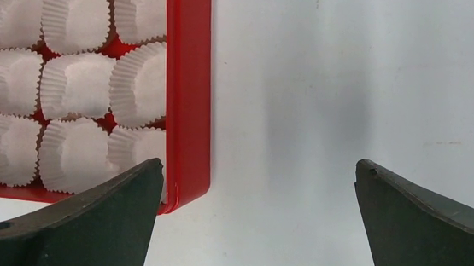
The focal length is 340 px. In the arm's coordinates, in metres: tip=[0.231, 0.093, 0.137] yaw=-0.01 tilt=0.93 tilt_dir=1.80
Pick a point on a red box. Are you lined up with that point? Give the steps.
Red box: at (186, 124)
Where the gripper would land if lowered straight down: (306, 150)
Offset right in the picture ≈ -0.081 m
Offset up in the picture ≈ 0.021 m
Picture right, in the arm's axes = (cos(yaw), sin(yaw)) = (cos(-0.01), sin(-0.01)) = (1.000, -0.010)
Picture up, in the arm's axes = (-sin(yaw), cos(yaw)) = (0.010, 1.000)
Move = offset right × picture right + offset up × picture up = -0.081 × (1.000, -0.010) + 0.021 × (0.010, 1.000) = (-0.081, 0.022) m
New position = tip + move = (0.231, 0.093) + (-0.081, 0.022) = (0.150, 0.115) m
Length of the move = √((-0.081)² + 0.022²) = 0.084 m
Lined up (within 0.02 m)? 0.084 ≥ 0.02, so no
